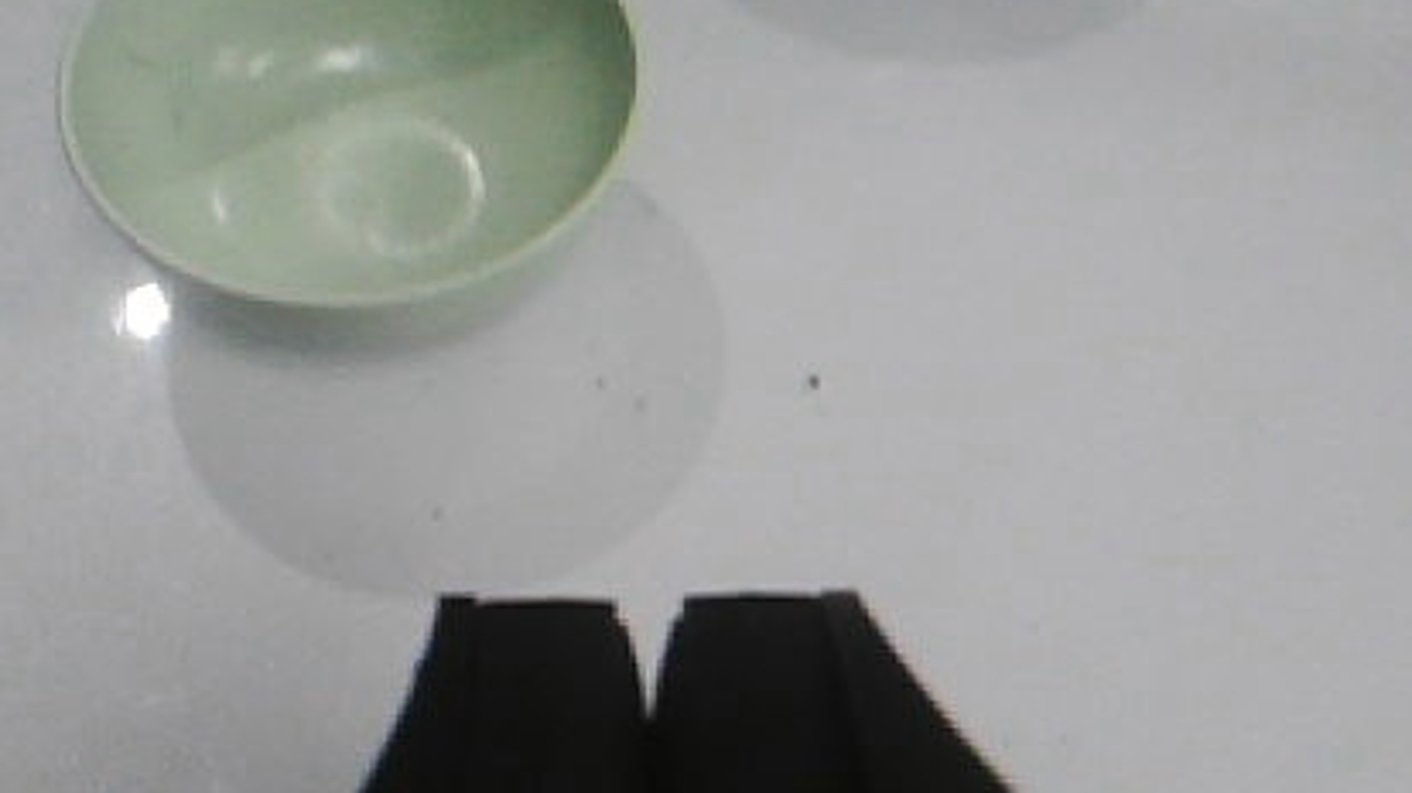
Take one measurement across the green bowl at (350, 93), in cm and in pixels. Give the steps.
Physical size ~ 13.4 cm
Edge pixels: (63, 88), (634, 88)
Size in pixels = 634 - 63 = 571 px
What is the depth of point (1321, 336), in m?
0.432
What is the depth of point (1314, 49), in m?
0.485
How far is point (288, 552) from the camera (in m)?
0.389
